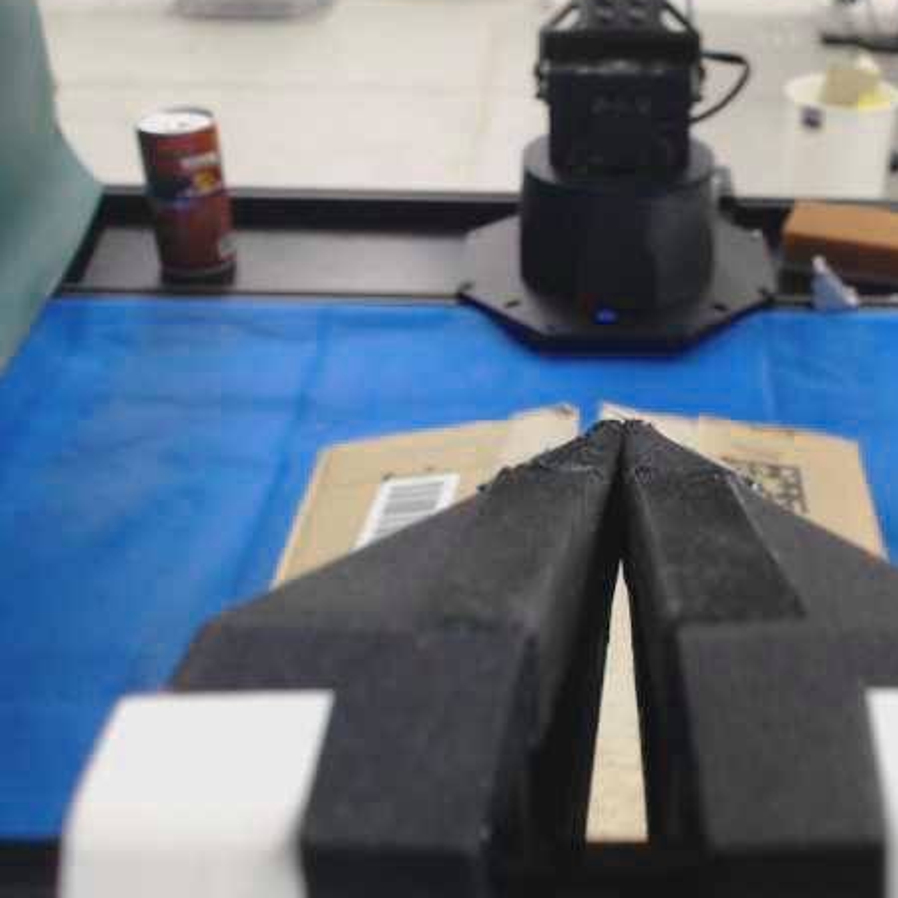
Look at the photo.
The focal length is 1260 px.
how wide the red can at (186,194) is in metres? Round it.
0.05 m.
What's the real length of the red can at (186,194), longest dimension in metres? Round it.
0.12 m.
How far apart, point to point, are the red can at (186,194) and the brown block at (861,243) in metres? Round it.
0.46 m.
